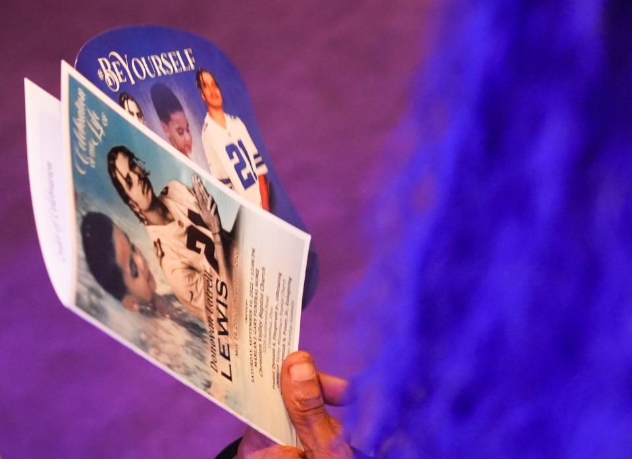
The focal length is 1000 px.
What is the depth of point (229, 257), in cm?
56.7
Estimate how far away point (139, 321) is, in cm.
51.9
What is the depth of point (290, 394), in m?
0.58
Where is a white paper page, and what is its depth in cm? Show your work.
Pixel: (246, 250)
Edges: (62, 66), (296, 440)
Apparent size = √((296 − 62)² + (440 − 66)²) = 441 px
True size ≈ 24.3 cm
Depth = focal length × true size / apparent size = 1000 × 24.3 / 441 = 55.1 cm
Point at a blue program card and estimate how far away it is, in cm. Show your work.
Pixel: (191, 110)
Edges: (112, 29), (316, 282)
Apparent size = √((316 − 112)² + (282 − 29)²) = 325 px
True size ≈ 19.3 cm
Depth = focal length × true size / apparent size = 1000 × 19.3 / 325 = 59.4 cm
